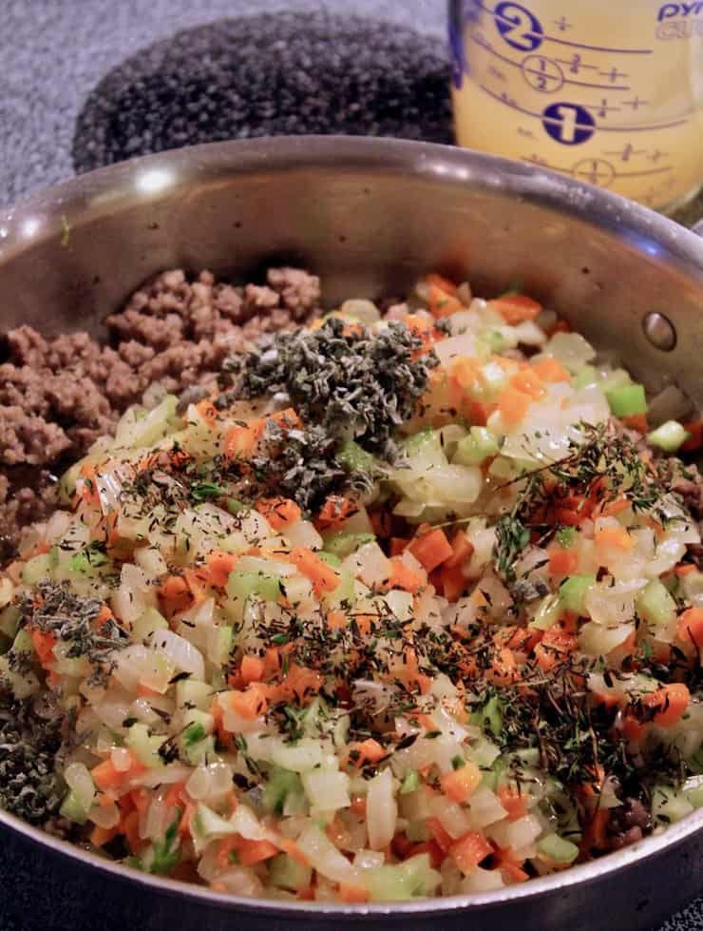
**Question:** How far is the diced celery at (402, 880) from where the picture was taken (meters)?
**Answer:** It's 0.439 meters away.

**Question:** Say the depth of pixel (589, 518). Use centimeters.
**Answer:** It's roughly 51.7 centimeters from the lens.

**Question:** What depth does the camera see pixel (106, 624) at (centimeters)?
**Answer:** Pixel (106, 624) sits about 47.7 centimeters away.

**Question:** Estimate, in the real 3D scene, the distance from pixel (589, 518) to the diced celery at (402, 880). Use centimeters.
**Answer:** The distance is about 13.5 centimeters.

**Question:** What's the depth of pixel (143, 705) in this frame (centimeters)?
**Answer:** Roughly 46.6 centimeters from the viewpoint.

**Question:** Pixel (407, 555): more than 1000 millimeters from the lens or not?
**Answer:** no

